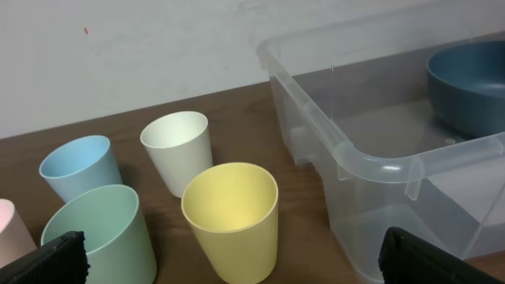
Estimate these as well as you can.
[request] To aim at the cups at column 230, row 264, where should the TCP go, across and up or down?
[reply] Right by 0.003 m, down by 0.120 m
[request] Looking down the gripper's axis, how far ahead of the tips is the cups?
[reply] 0.098 m
